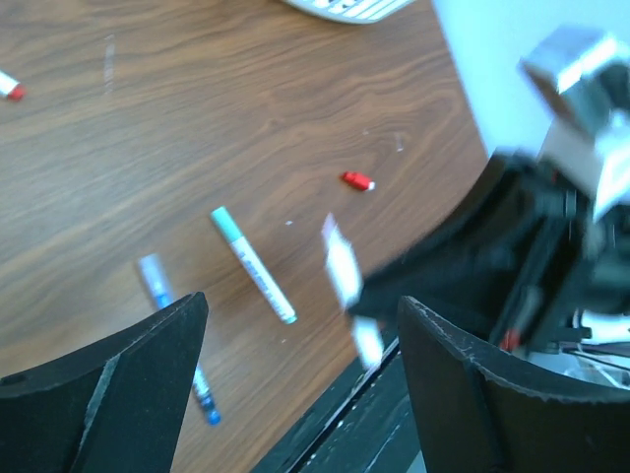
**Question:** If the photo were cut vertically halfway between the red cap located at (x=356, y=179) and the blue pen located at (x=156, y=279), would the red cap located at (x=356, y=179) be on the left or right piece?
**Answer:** right

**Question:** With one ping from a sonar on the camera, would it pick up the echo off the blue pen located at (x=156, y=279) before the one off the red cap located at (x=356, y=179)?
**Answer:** yes

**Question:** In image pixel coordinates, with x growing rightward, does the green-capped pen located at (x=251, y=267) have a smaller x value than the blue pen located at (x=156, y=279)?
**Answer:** no

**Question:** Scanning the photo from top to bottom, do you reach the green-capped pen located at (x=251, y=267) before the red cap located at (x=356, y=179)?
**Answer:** no

